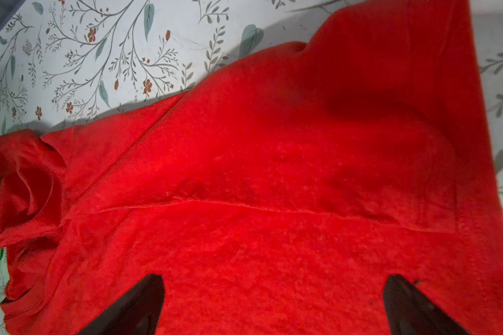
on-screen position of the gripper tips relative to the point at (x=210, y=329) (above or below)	Above
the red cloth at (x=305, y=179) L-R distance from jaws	Right: 2.3 centimeters
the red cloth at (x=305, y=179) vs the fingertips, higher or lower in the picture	Higher
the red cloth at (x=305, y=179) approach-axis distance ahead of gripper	7.6 centimeters
